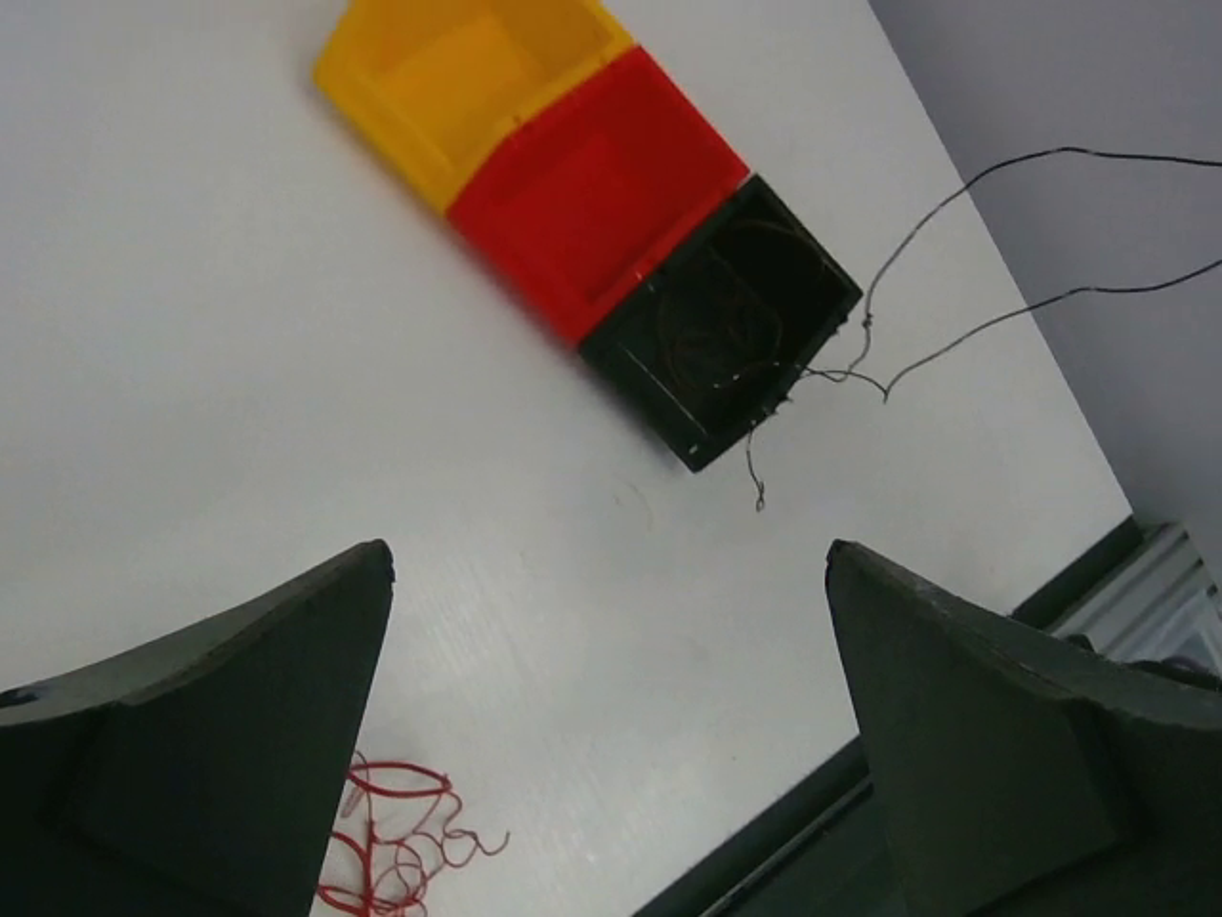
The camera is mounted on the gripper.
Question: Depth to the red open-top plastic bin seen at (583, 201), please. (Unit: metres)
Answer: 0.558 m

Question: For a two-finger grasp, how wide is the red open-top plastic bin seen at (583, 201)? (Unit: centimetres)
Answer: 12.0 cm

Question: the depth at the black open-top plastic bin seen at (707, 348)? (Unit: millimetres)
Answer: 572 mm

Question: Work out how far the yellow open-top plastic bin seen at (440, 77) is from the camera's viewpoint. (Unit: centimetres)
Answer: 53.8 cm

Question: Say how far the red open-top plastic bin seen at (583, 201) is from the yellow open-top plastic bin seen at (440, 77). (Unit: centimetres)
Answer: 13.4 cm

